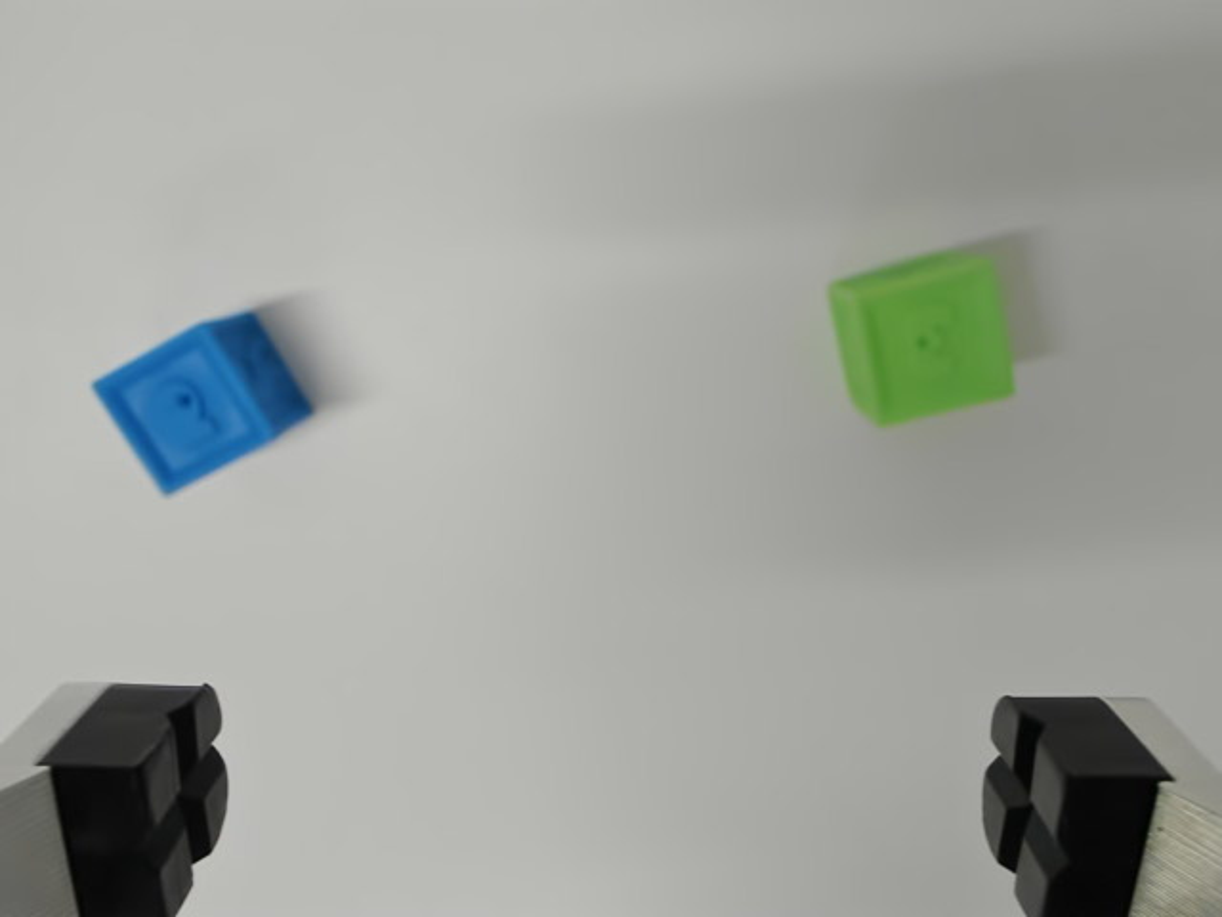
Prompt: Scanning this image left to right, as in English, would you reach the smaller-looking blue cube at <210, 396> before or after the centre?
Response: before

Prompt: Would pushing the green cube at <919, 323> to the left, as seen from the camera, move it toward the smaller-looking blue cube at <210, 396>?
Response: yes

Prompt: If you kept only the pixel columns with index above width / 2, would the green cube at <919, 323> still be visible?
Response: yes

